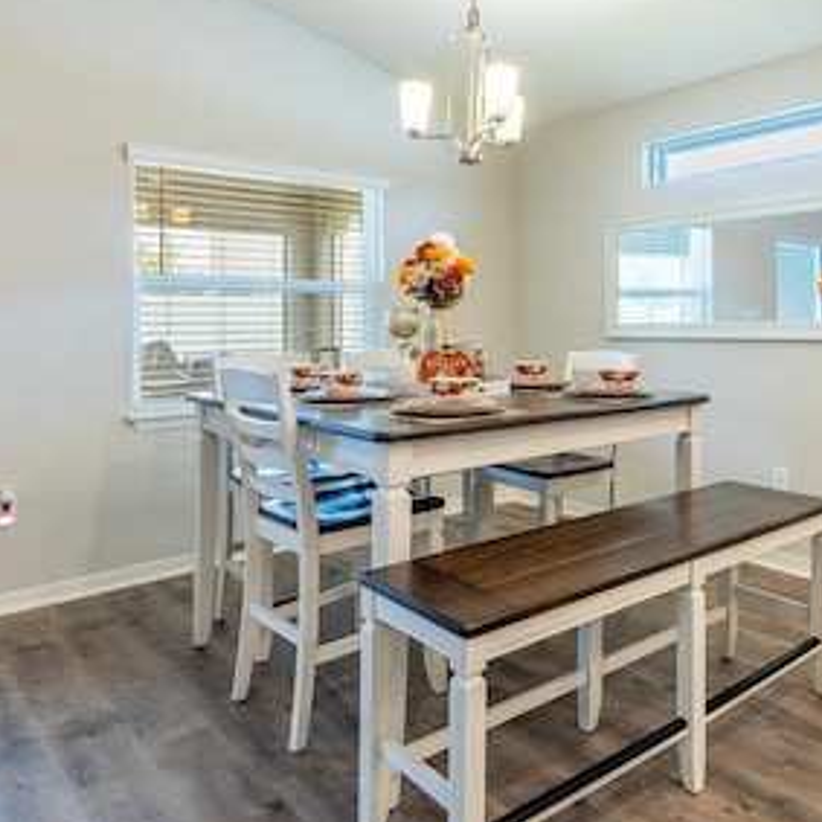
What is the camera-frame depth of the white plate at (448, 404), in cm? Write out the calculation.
Edges: (393, 408), (502, 404)
Real size parallel to the image plane ≈ 31.2 cm
Size in the image = √((502 − 393)² + (408 − 404)²) = 109 px
Focal length ≈ 780 px
Depth = focal length × real size ÷ size in the image = 780 × 31.2 ÷ 109 = 223.3 cm
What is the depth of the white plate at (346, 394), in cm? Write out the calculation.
Edges: (296, 397), (397, 395)
Real size parallel to the image plane ≈ 32.7 cm
Size in the image = √((397 − 296)² + (397 − 395)²) = 101 px
Depth = focal length × real size ÷ size in the image = 780 × 32.7 ÷ 101 = 252.5 cm
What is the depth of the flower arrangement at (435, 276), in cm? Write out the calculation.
Edges: (452, 236), (405, 295)
Real size parallel to the image plane ≈ 23.3 cm
Size in the image = √((452 − 405)² + (295 − 236)²) = 75 px
Depth = focal length × real size ÷ size in the image = 780 × 23.3 ÷ 75 = 242.3 cm
